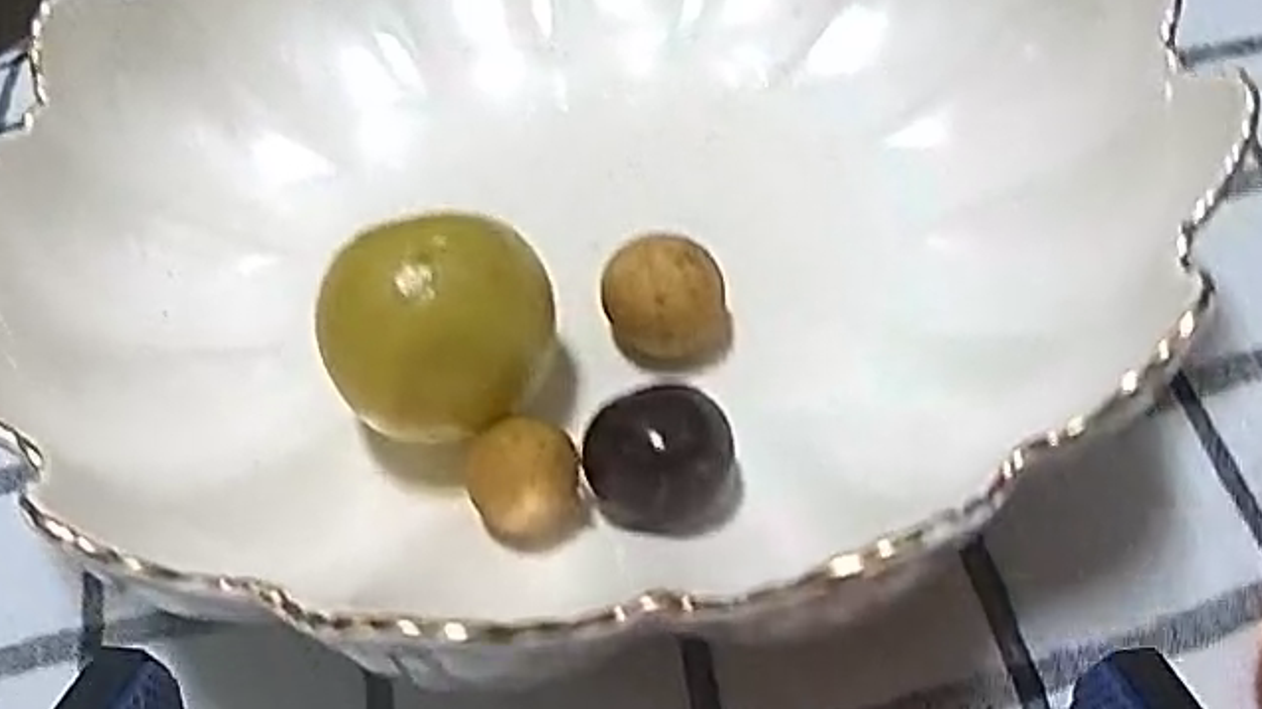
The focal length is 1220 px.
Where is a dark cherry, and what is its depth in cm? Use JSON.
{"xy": [656, 452], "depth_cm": 21.8}
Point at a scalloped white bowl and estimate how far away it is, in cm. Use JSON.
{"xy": [821, 50], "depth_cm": 32.2}
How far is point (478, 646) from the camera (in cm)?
14.9
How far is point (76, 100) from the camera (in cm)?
28.1
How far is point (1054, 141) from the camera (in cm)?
26.2
